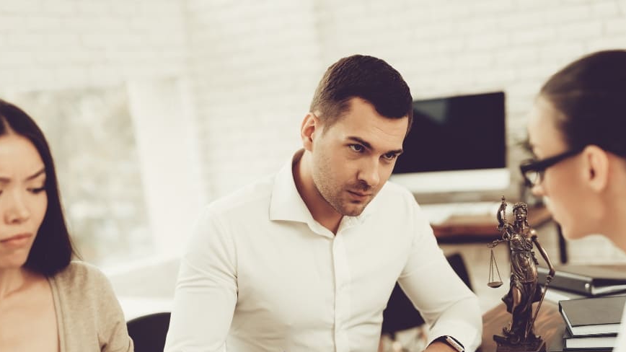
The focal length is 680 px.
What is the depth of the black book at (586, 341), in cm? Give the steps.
Opposite edges: (563, 342), (615, 343)
Physical size ≈ 11.1 cm
Apparent size = √((615 − 563)² + (343 − 342)²) = 52 px
Depth = focal length × physical size / apparent size = 680 × 11.1 / 52 = 145.2 cm
